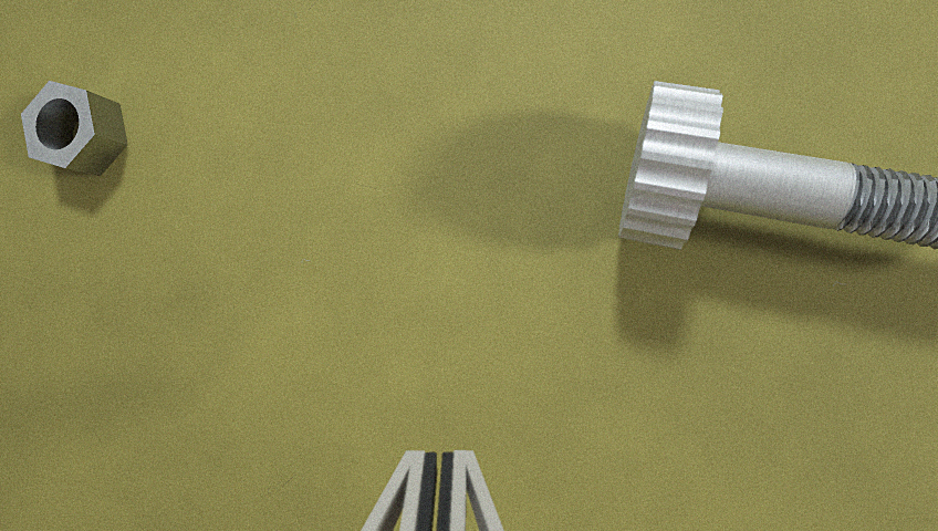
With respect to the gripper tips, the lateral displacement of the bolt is 7 centimeters to the right.
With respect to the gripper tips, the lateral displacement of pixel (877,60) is 11 centimeters to the right.
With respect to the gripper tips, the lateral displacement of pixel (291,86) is 5 centimeters to the left.
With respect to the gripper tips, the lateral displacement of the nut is 13 centimeters to the left.
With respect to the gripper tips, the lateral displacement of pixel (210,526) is 8 centimeters to the left.
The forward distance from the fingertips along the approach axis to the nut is 11 centimeters.
